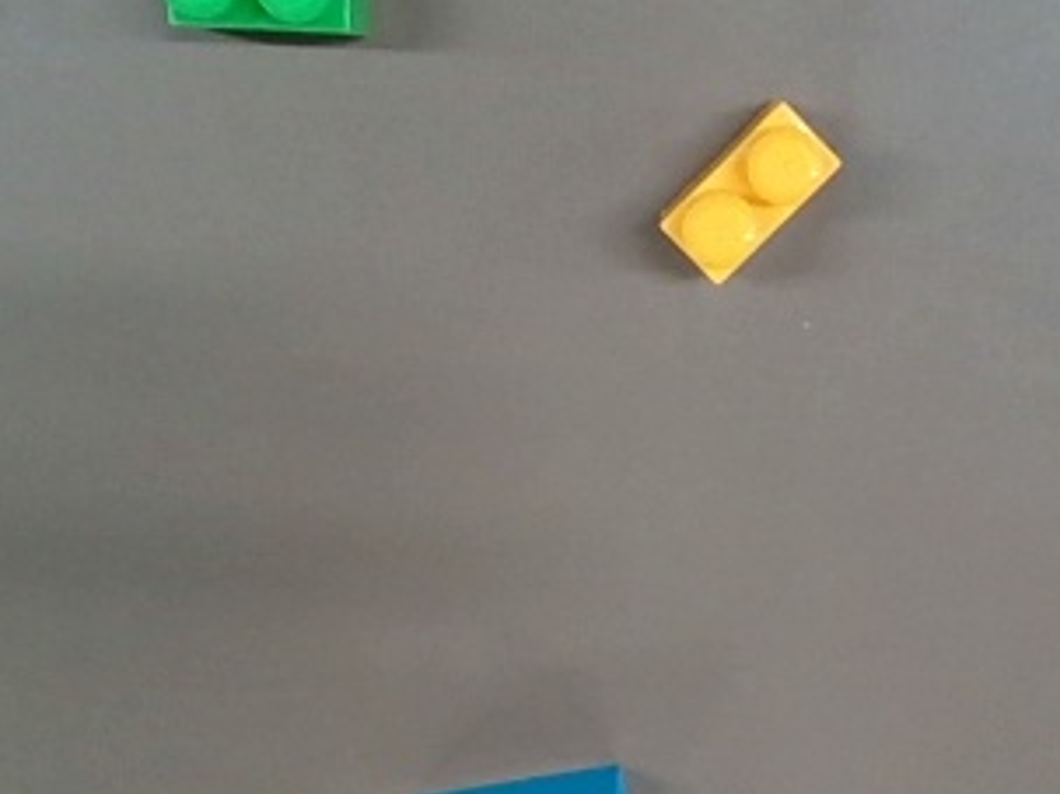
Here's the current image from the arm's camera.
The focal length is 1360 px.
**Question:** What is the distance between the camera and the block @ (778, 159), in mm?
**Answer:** 478

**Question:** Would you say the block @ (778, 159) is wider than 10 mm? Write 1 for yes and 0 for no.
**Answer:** 1

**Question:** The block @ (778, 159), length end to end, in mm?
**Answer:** 62

